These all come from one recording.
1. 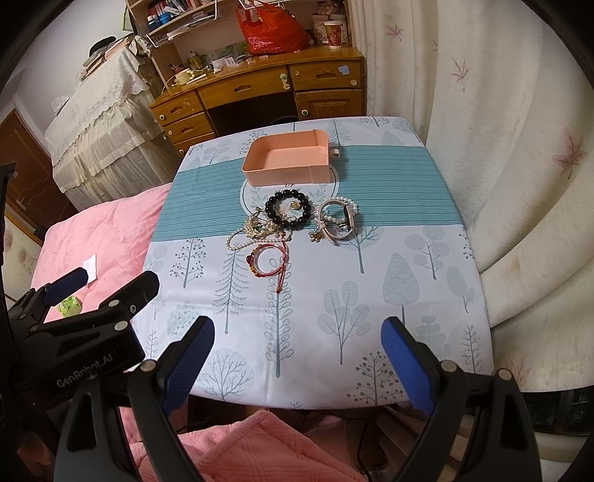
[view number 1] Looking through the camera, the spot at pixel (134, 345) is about seventy-eight millimetres away.
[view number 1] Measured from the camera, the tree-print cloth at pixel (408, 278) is three hundred twenty-one millimetres away.
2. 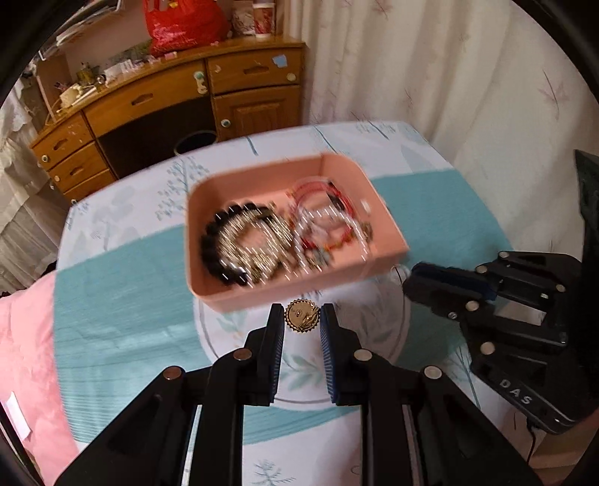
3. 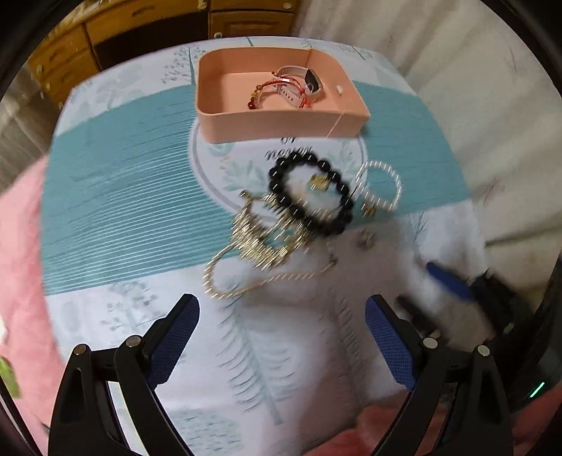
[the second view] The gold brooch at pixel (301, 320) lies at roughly one hundred twenty-three millimetres from the camera.
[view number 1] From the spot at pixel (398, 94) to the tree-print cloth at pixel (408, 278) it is six hundred fifty-nine millimetres.
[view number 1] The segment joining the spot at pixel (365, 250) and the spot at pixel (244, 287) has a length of two hundred five millimetres.
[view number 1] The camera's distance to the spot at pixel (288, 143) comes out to four hundred ninety-one millimetres.
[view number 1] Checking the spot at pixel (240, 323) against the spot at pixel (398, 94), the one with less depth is the spot at pixel (240, 323).
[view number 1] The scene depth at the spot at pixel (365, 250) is three hundred fifty-six millimetres.
